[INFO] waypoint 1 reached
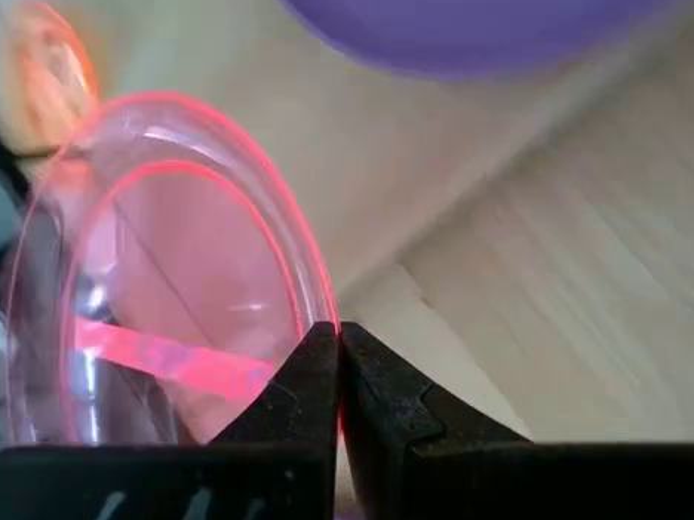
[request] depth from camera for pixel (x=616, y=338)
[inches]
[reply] 8.9 inches
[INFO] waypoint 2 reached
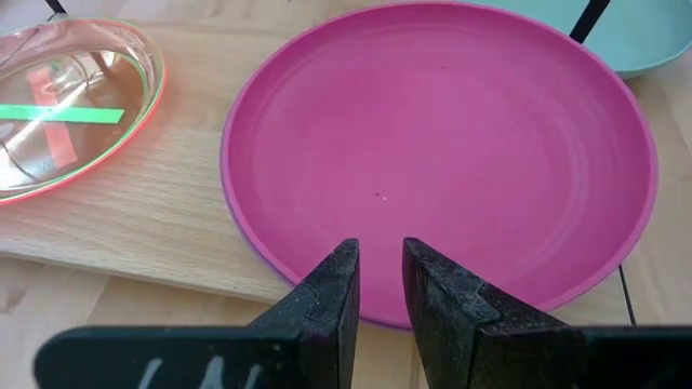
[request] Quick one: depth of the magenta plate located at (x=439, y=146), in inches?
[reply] 7.6 inches
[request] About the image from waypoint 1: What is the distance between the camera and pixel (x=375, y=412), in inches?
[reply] 2.9 inches
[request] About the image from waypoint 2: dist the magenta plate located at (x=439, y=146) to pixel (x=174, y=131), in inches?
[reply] 6.4 inches
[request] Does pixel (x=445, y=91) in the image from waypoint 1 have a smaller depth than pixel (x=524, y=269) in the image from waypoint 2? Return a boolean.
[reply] false
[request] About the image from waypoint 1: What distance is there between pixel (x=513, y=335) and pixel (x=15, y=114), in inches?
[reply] 19.5 inches
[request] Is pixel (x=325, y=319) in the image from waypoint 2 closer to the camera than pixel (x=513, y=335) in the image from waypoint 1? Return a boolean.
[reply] true
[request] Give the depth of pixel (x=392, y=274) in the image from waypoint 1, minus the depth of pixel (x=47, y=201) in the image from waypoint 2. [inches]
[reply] 3.2 inches
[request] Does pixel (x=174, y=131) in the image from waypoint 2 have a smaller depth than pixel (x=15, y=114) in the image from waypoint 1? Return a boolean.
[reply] true
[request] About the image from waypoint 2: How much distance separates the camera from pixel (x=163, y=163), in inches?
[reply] 8.2 inches
